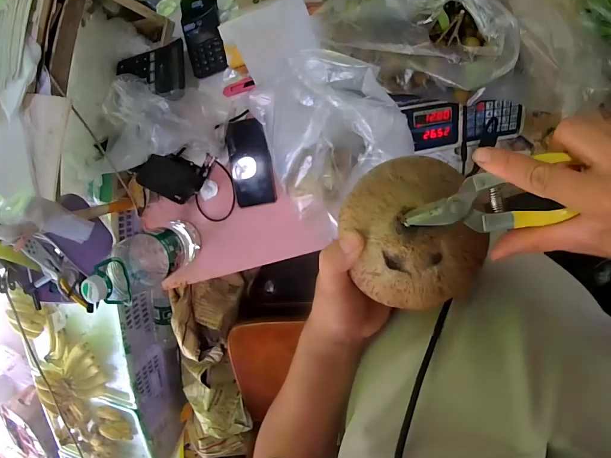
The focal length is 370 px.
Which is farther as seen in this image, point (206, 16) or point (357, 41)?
point (206, 16)

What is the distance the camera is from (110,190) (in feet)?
2.150

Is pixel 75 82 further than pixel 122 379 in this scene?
No

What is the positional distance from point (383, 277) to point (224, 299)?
39.50 inches

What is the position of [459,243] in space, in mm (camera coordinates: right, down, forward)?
(110, 11, 247)

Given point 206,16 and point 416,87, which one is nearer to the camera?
point 416,87

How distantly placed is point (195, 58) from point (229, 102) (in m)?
0.117

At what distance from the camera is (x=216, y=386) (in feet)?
3.877

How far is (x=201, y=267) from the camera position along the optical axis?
72.9 centimetres

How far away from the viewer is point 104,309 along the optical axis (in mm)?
1049

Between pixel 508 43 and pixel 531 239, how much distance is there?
189mm

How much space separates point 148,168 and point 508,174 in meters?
0.560

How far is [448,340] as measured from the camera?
27.7 cm

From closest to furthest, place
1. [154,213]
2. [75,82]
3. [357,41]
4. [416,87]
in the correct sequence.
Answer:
[357,41]
[416,87]
[75,82]
[154,213]

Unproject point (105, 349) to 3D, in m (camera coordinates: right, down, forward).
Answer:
(-0.704, 0.412, 1.091)

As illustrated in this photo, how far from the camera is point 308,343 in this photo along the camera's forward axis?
1.121ft

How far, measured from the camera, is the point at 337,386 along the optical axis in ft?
1.145

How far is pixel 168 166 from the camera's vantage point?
0.599m

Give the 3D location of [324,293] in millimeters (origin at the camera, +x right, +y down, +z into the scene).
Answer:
(15, 54, 302)

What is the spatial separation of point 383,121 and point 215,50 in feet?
1.431

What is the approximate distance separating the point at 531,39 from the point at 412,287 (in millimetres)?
311

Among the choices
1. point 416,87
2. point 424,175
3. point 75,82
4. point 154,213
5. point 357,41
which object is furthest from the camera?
point 154,213

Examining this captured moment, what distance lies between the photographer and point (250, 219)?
70.2 centimetres
